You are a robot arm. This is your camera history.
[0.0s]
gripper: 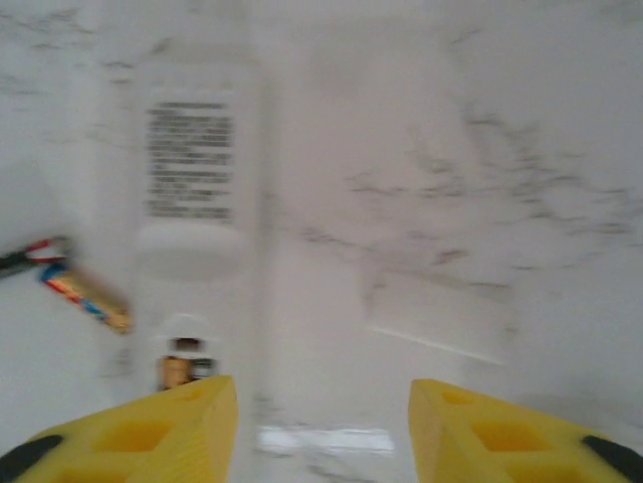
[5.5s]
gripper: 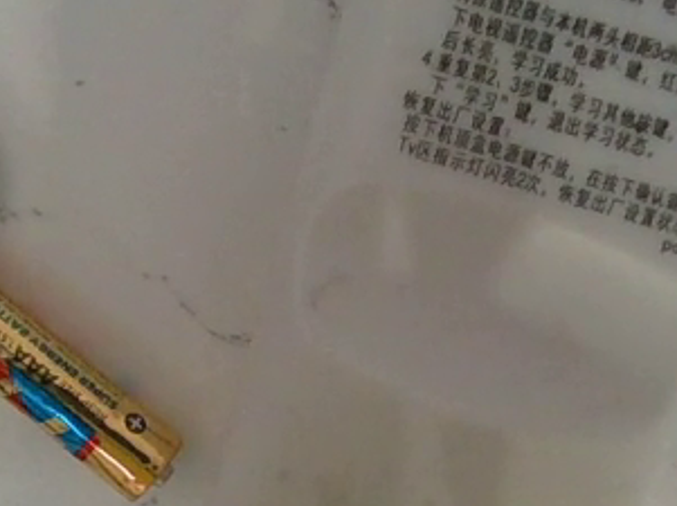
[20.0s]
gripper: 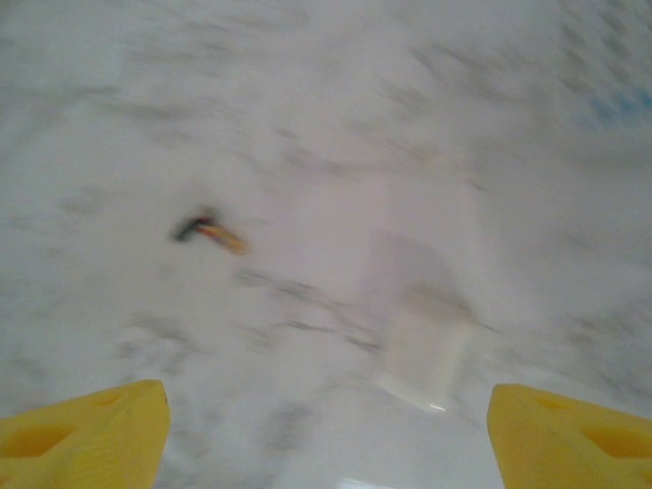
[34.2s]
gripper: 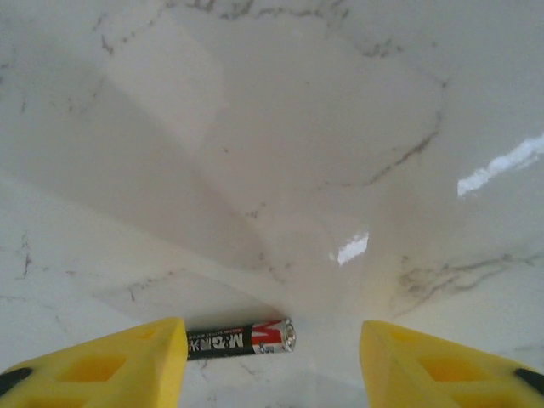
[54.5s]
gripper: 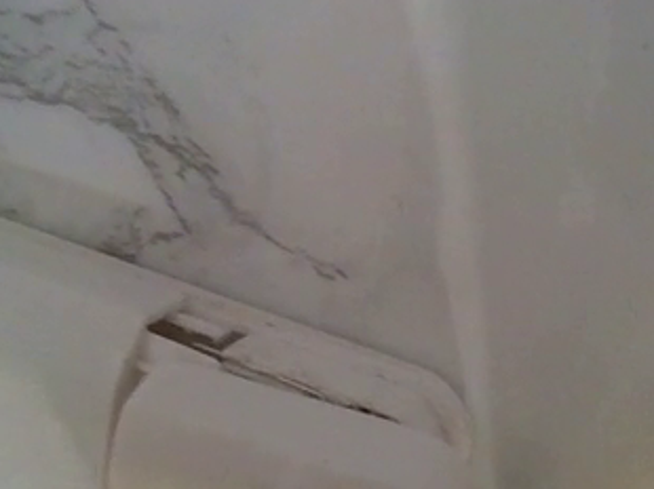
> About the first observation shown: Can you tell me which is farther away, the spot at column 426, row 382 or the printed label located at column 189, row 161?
The printed label located at column 189, row 161
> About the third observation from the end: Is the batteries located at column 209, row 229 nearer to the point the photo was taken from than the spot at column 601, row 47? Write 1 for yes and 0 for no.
0
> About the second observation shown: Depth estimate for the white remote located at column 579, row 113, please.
Approximately 87mm
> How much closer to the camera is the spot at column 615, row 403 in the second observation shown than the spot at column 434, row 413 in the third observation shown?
111mm
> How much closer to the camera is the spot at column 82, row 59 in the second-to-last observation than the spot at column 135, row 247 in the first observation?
78mm
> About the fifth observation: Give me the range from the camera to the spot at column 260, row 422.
Approximately 85mm
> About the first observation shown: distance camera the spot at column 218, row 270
Approximately 148mm
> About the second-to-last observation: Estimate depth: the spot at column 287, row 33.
Approximately 66mm
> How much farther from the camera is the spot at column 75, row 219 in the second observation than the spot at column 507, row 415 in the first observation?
39mm
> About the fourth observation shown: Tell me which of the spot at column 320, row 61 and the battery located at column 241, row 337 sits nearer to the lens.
The spot at column 320, row 61
